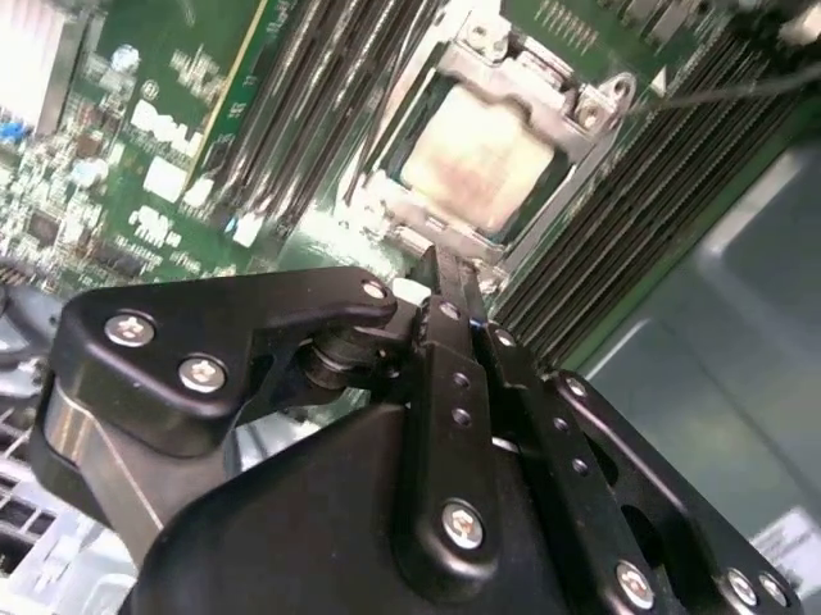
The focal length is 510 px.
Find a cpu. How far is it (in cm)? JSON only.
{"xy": [481, 156], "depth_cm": 18.0}
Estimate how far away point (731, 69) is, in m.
0.17
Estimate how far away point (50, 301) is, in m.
0.23
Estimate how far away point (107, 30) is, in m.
0.17
